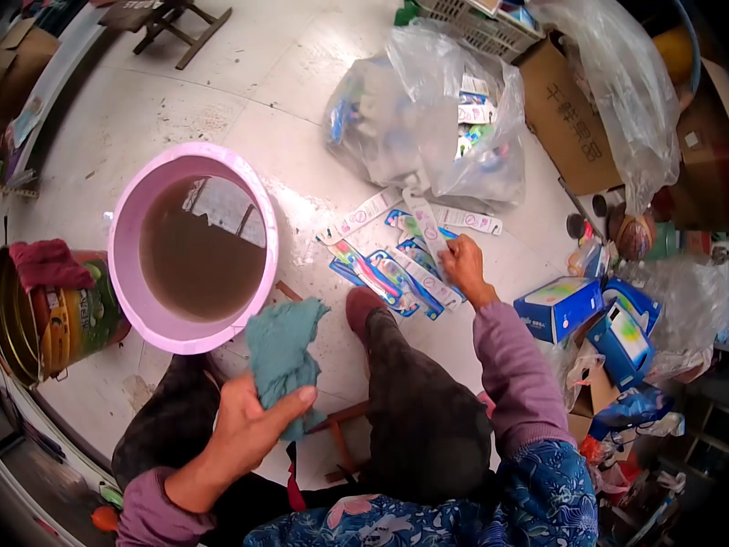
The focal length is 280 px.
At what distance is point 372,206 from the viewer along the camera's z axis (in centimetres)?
63.6

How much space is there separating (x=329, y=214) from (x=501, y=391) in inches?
19.76

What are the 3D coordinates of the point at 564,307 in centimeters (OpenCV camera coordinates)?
(51.2, 8.9, 57.9)

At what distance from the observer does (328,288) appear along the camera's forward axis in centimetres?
64.4

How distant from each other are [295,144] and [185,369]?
560 millimetres

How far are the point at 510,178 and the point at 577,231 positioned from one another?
0.473m

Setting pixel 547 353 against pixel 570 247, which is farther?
pixel 570 247

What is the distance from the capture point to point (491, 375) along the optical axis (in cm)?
36.0

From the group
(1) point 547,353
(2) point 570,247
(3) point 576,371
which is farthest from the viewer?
(2) point 570,247

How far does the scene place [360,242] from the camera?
651 mm

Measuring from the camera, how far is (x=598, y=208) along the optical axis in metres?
0.753

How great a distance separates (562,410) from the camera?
9.19 inches

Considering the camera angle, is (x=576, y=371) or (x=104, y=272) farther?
(x=576, y=371)

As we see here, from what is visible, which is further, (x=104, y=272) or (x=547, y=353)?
(x=547, y=353)

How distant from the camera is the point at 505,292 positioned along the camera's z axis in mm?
748

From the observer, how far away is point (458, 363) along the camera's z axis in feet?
2.329

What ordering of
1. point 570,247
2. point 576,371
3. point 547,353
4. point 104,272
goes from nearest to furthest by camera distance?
1. point 104,272
2. point 576,371
3. point 547,353
4. point 570,247

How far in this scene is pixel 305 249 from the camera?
62.7cm

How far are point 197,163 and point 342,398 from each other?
0.622 m

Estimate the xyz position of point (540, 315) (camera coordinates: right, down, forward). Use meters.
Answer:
(0.456, 0.109, 0.614)

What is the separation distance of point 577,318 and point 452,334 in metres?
0.366

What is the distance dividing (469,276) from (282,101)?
0.603m

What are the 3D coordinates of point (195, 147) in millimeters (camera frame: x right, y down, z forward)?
(-318, -239, 421)
